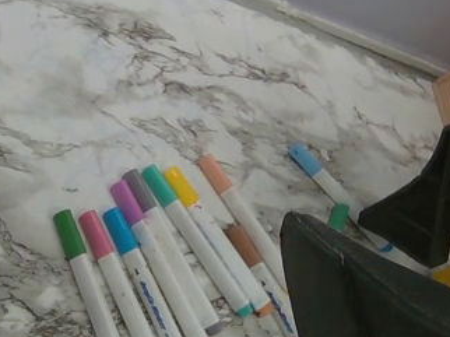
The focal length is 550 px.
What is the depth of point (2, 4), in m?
0.40
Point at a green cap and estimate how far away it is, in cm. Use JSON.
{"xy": [66, 227], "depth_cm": 33.9}
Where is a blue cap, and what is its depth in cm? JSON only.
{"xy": [122, 235], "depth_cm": 35.3}
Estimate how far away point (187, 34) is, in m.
0.48
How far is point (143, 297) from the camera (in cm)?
34.4
